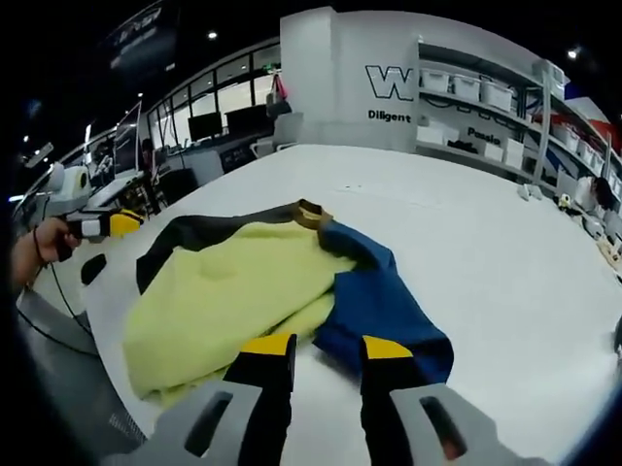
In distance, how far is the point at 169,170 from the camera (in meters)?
2.197

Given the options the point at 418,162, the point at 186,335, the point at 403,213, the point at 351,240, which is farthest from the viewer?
the point at 418,162

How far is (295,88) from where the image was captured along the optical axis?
2.055 meters

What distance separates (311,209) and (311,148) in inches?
29.68

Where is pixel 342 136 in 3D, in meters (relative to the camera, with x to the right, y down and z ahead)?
(0.113, -0.614, 1.068)

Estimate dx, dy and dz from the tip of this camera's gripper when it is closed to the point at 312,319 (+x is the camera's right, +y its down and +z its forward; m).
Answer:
(-0.022, 0.021, 0.064)

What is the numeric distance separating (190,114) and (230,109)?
1.461 m

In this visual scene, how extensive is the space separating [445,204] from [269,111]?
8.492ft

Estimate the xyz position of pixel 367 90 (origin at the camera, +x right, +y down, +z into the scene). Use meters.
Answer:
(0.562, -1.909, 2.012)

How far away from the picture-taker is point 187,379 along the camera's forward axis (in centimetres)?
12.9

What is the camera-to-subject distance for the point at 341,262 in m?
0.267

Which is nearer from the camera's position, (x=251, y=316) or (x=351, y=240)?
(x=251, y=316)

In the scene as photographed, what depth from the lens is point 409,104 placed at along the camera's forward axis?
192.9 cm

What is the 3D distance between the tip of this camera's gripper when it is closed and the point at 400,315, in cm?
8.0

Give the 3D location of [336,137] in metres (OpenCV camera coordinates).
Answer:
(0.080, -0.613, 1.079)

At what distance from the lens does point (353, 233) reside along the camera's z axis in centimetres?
26.1

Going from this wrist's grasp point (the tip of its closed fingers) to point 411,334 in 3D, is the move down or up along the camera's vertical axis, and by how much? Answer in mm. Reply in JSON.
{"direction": "down", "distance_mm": 26}

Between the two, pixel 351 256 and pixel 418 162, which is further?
pixel 418 162

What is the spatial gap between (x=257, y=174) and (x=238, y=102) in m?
3.722

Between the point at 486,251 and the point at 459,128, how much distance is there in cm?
251.9

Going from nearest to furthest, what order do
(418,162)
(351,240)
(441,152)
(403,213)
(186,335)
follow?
(186,335), (351,240), (403,213), (418,162), (441,152)

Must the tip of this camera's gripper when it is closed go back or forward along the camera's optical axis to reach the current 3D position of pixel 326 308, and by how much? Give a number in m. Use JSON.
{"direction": "forward", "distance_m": 0.076}

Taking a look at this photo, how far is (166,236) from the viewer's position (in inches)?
12.92

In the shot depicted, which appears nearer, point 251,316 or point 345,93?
point 251,316

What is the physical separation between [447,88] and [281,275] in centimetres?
222.2

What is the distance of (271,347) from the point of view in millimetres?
88

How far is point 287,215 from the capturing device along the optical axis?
14.79 inches
